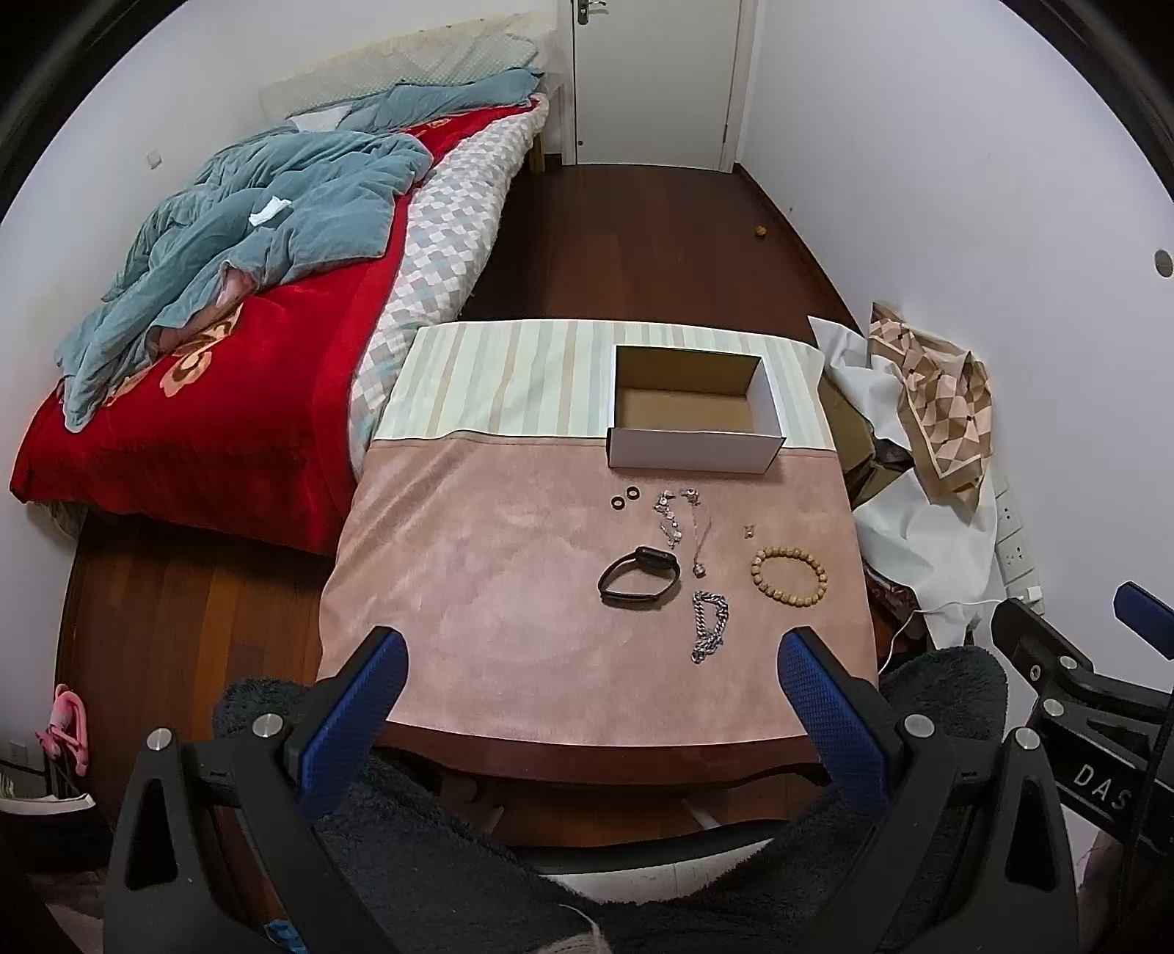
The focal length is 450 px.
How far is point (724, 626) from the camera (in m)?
0.405
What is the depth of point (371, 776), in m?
0.294
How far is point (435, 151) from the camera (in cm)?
94.4
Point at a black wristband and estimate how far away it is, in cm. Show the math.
Pixel: (646, 558)
Edges: (599, 579), (680, 572)
Span in the image = √((680 - 599)² + (579 - 572)²) = 81 px
Actual span ≈ 8.0 cm
Distance = focal length · actual span / span in the image = 450 · 8.0 / 81 = 44.4 cm
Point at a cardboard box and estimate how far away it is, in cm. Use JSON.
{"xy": [687, 409], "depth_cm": 52.7}
